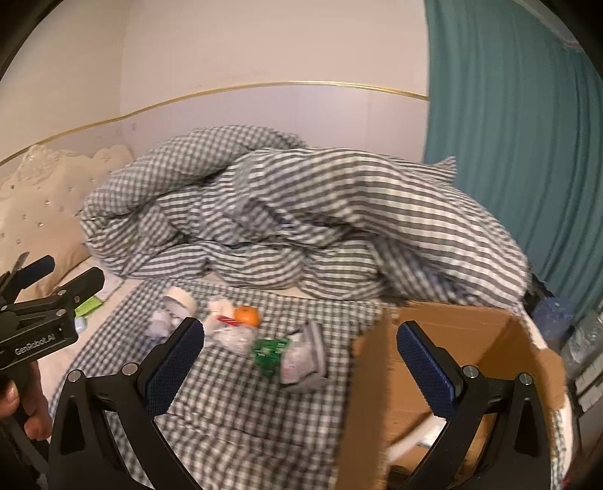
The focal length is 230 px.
Estimate how far pixel (182, 261) lies from pixel (336, 436) in the physical scene.

21.1 inches

Estimate the distance between the camera and pixel (262, 134).

21.6 inches

please estimate depth for pixel (399, 258)

15.8 inches

Give the depth of pixel (182, 261) relative to the camera.

22.2 inches

